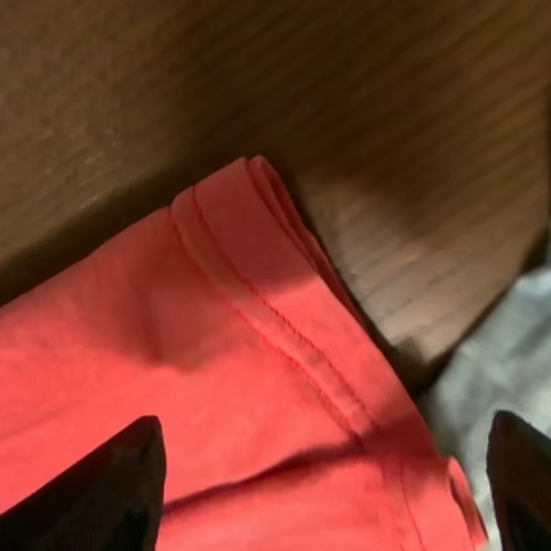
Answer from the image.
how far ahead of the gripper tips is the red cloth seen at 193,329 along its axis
37 millimetres
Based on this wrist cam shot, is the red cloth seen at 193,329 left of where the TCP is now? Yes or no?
yes
